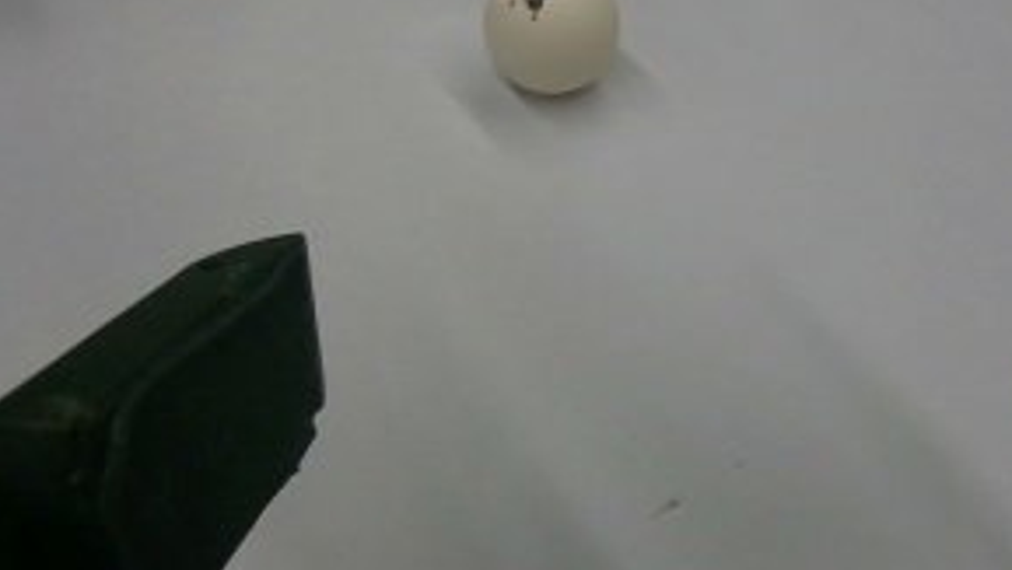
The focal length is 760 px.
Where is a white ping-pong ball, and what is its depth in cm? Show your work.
Position in the image: (555, 5)
Edges: (484, 24), (618, 24)
Span in pixels = 618 - 484 = 134 px
True span ~ 3.7 cm
Distance from the camera = focal length * true span / span in pixels = 760 * 3.7 / 134 = 21.0 cm
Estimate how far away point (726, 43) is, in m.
0.26
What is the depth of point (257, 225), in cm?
19.4
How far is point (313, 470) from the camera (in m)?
0.16
